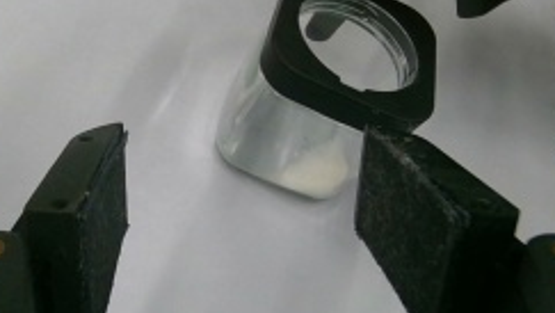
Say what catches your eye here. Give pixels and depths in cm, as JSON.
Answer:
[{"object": "jar", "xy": [332, 99], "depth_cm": 20.0}]

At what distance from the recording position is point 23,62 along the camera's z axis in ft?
0.787

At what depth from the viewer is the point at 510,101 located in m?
0.383

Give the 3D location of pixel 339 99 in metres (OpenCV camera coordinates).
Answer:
(0.023, -0.022, 0.200)

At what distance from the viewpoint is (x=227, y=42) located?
0.304 metres

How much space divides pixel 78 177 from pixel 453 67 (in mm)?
343

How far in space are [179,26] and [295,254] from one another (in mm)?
151

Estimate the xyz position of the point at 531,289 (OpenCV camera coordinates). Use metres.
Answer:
(0.033, 0.018, 0.072)

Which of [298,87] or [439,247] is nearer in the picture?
[439,247]

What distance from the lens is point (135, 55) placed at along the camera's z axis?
0.890 ft

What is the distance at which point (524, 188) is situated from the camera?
34.3 cm

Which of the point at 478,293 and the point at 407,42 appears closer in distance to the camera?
the point at 478,293

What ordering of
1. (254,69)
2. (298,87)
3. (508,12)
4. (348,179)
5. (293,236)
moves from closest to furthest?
(298,87), (254,69), (293,236), (348,179), (508,12)

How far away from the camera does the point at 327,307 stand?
0.802ft

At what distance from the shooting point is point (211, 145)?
0.863 feet

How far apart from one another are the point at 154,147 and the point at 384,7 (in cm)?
12.9

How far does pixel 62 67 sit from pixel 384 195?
0.207 metres

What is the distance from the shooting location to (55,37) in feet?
0.837
